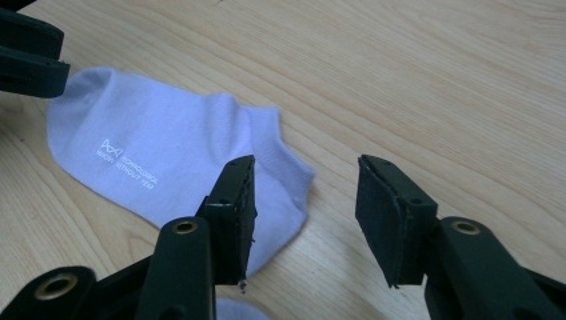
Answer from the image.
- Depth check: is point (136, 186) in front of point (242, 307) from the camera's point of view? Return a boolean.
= False
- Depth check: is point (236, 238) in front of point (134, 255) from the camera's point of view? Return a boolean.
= True
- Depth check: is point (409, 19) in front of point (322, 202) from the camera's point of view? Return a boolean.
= False
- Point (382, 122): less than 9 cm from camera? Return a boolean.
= False
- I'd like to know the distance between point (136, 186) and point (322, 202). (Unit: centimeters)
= 9.9
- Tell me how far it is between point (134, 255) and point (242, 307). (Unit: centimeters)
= 6.1
